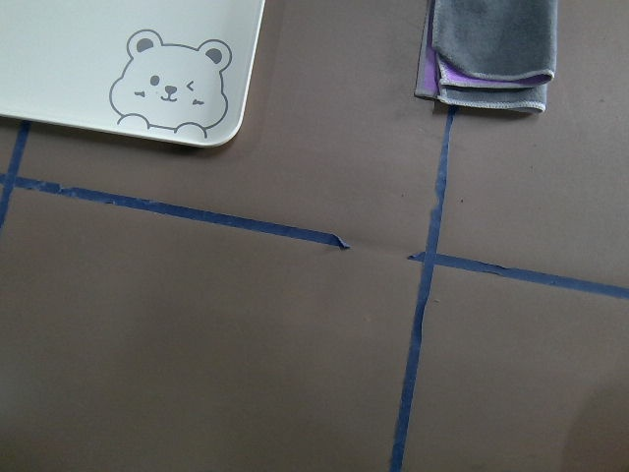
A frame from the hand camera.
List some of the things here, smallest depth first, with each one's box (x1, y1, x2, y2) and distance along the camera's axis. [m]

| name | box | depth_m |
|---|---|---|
| gray folded cloth | [416, 0, 557, 112] | 0.426 |
| white bear tray | [0, 0, 264, 147] | 0.436 |

